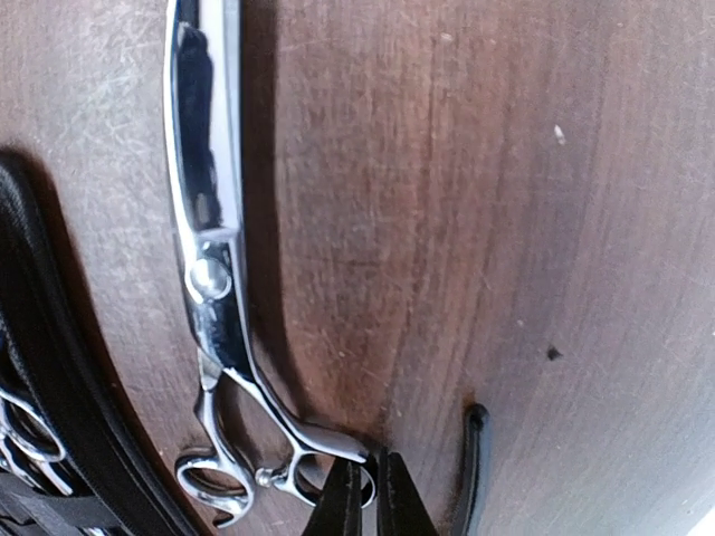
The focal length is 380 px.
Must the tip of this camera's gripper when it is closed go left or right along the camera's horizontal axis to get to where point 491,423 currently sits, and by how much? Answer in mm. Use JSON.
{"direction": "right", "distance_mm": 34}

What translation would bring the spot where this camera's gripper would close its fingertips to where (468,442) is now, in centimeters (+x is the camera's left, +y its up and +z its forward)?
(-2.8, 0.5, 0.3)

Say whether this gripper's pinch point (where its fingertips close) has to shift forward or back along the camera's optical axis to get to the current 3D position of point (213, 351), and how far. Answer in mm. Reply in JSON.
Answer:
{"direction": "back", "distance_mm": 21}

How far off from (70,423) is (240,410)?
4.3 cm

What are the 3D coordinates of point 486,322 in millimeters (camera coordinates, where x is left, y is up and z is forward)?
(-27, -12, 80)

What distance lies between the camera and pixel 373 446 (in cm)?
9.4

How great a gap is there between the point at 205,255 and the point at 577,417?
115 mm

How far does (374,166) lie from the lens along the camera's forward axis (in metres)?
0.064

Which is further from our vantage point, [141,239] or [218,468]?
[218,468]

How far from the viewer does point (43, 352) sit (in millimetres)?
58

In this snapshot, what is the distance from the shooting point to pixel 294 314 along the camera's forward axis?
0.074m

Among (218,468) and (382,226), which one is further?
(218,468)

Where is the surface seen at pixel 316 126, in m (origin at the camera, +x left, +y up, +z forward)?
(0.008, 0.023, 0.060)

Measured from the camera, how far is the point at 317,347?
0.078m

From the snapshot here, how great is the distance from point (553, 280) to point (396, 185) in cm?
4.3

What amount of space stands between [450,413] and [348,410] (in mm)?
27

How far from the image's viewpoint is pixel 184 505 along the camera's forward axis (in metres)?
0.102

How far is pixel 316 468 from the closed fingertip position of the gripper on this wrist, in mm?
15

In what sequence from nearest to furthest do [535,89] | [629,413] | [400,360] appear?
1. [535,89]
2. [400,360]
3. [629,413]

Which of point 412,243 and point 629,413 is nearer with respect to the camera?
point 412,243

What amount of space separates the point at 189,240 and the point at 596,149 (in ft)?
0.267

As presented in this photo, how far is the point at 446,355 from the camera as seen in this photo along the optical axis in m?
0.083

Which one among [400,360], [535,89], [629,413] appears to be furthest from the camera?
[629,413]

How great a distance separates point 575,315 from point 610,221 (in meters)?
0.025

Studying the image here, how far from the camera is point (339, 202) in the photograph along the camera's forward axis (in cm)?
6.6

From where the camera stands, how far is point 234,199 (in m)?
0.061

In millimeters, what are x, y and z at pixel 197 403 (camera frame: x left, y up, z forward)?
(40, -33, 81)
